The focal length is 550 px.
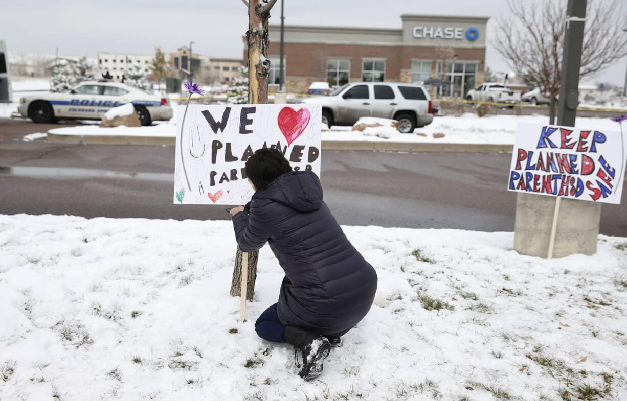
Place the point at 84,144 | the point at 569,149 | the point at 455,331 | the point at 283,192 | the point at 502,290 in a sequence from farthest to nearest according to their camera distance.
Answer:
the point at 84,144 → the point at 569,149 → the point at 502,290 → the point at 455,331 → the point at 283,192

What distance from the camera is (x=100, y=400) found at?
2984 mm

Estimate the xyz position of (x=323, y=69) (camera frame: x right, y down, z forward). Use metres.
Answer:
(0.92, -11.49, 48.38)

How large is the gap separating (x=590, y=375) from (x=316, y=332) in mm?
1693

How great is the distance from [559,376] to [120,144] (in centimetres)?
1269

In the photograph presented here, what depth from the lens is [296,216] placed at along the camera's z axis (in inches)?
127

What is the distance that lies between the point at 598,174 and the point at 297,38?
44892 millimetres

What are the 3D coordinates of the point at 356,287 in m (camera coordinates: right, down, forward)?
(0.26, 0.52, 3.26)

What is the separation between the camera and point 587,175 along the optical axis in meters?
5.50

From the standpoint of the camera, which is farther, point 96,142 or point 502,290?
point 96,142

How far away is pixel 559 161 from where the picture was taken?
5.57 metres

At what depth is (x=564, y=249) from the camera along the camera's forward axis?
18.2ft

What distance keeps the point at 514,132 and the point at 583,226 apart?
14917mm

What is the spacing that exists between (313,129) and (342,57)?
151ft

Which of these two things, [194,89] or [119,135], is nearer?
[194,89]

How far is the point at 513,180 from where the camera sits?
226 inches

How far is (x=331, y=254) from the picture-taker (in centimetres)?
324

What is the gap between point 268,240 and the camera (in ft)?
11.4

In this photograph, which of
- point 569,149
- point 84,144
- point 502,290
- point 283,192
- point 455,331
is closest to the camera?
point 283,192

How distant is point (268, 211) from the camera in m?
3.24

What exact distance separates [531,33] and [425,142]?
525 centimetres

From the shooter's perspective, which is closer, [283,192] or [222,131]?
[283,192]

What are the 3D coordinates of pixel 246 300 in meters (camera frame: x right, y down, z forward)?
(-0.52, 0.78, 4.32)
